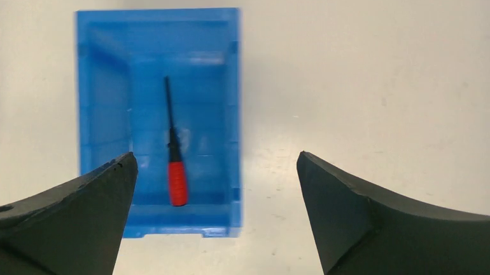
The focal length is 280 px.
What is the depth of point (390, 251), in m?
0.069
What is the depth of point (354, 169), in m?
0.368
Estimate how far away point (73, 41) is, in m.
0.368
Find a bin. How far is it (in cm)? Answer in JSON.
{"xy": [93, 110], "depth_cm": 26.9}
